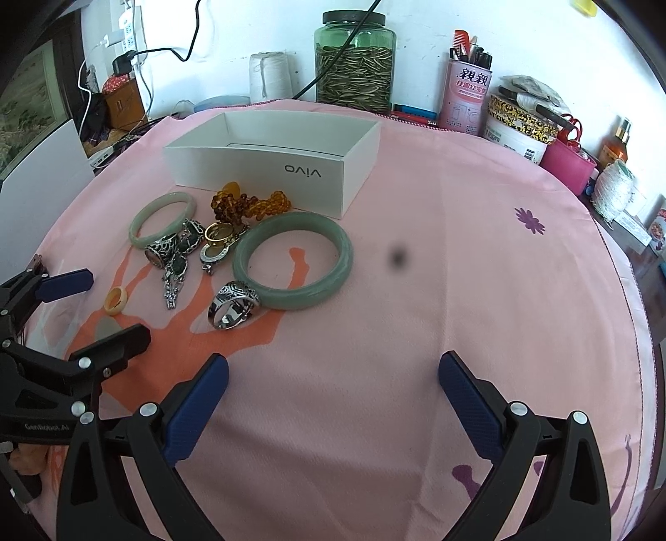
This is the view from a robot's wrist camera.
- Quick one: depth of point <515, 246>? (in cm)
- 16.0 cm
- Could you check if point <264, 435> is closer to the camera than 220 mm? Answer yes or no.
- Yes
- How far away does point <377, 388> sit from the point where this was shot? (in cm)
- 10.7 cm
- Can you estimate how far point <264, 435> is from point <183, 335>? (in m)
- 0.070 m
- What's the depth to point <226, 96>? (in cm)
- 38.0 cm
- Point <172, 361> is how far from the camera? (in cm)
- 11.2 cm
